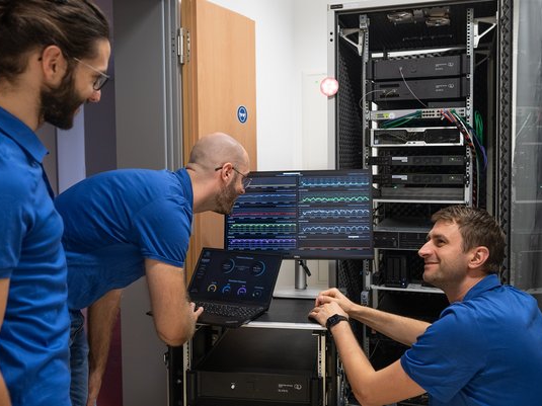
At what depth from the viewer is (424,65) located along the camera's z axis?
2578 mm

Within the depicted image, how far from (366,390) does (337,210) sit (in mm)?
957

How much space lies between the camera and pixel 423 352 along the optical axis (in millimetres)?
1383

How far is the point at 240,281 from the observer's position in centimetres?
211

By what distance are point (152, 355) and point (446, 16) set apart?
1962mm

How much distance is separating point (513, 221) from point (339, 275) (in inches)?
31.5

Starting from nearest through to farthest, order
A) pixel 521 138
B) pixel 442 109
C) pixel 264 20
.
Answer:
pixel 521 138
pixel 442 109
pixel 264 20

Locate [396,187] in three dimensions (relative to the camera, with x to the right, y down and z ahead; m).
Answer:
(0.60, -0.07, 2.68)

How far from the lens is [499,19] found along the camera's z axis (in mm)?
2248

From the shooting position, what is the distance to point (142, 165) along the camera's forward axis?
2285 mm

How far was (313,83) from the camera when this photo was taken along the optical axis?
3910 millimetres

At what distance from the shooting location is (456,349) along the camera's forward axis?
4.40 ft

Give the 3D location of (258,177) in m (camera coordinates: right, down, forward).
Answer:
(-0.05, -0.11, 2.43)

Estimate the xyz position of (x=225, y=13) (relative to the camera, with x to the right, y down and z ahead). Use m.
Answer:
(-0.20, -0.83, 2.45)

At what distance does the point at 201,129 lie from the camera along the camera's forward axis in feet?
7.41

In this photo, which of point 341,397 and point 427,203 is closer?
point 341,397

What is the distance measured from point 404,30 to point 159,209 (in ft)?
5.87

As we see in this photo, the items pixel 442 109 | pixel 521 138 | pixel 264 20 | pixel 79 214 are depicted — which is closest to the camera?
pixel 79 214

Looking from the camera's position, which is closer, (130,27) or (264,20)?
(130,27)

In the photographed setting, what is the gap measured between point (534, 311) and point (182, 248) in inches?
36.6

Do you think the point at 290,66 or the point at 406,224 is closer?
the point at 406,224

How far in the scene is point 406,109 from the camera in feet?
8.60

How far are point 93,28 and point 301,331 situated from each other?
5.70 ft
